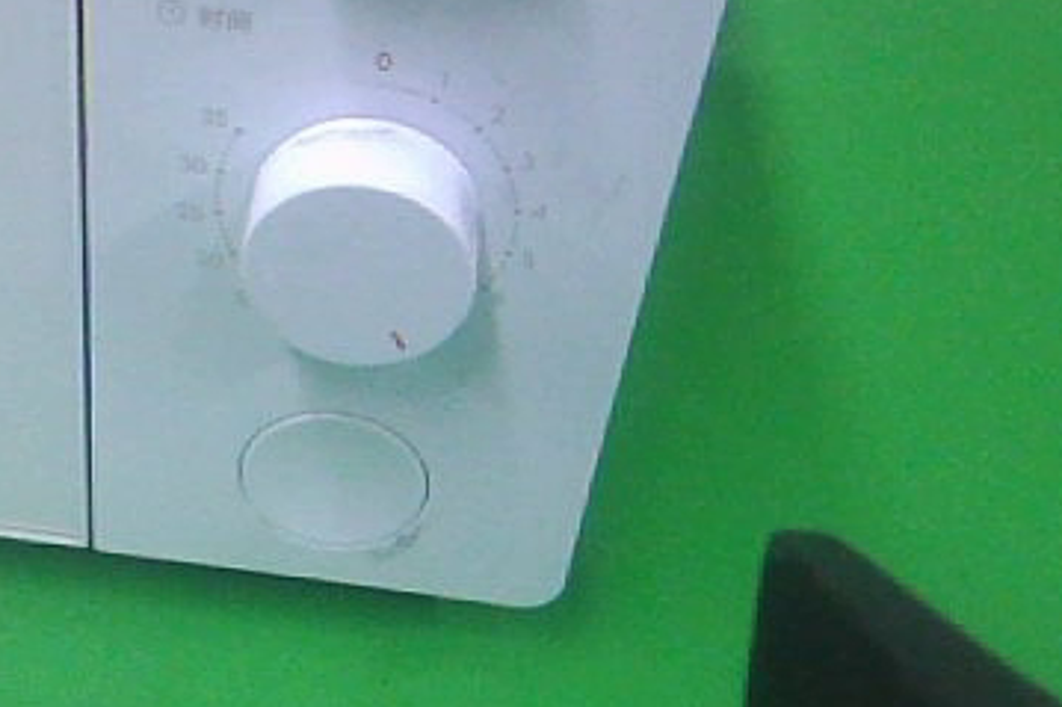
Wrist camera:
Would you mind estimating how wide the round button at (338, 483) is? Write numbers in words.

three centimetres

